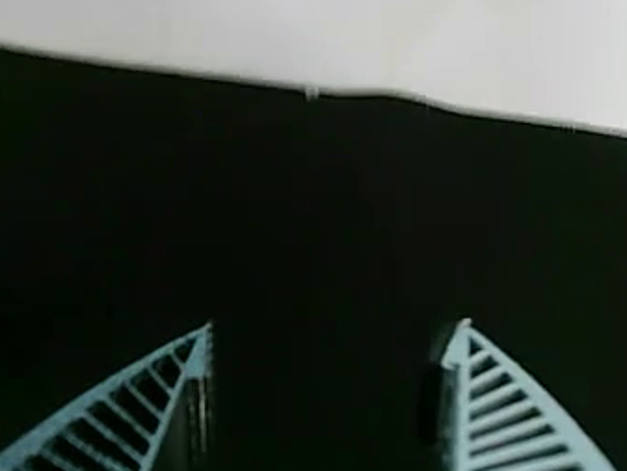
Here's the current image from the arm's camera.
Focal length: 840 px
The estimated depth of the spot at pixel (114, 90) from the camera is 414 mm.
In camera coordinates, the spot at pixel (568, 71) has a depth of 411 mm.
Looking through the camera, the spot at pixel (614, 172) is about 394 mm away.
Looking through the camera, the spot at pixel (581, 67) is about 409 mm away.
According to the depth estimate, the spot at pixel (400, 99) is 414 mm from the camera.
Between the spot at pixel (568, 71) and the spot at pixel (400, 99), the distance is 80 mm.
